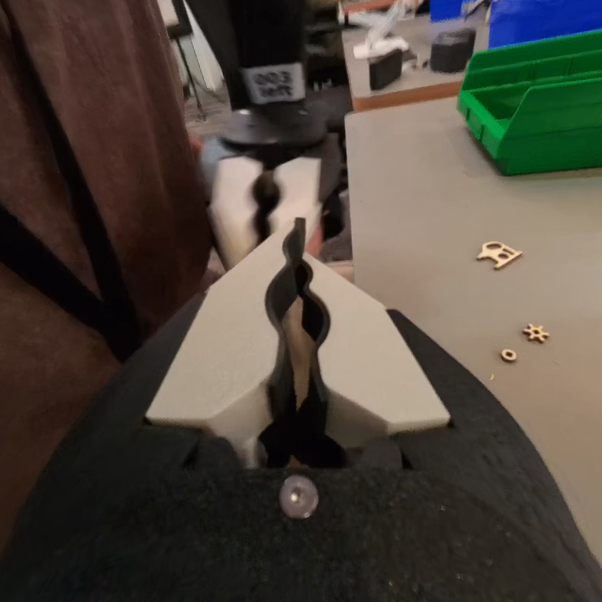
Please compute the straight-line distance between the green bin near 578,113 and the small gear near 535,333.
0.261 metres
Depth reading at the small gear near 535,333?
0.238 metres
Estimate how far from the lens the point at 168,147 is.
0.236 metres
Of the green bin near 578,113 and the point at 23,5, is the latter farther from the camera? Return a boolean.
false
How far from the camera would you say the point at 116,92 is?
0.186 metres
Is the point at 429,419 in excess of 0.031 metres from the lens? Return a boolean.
true
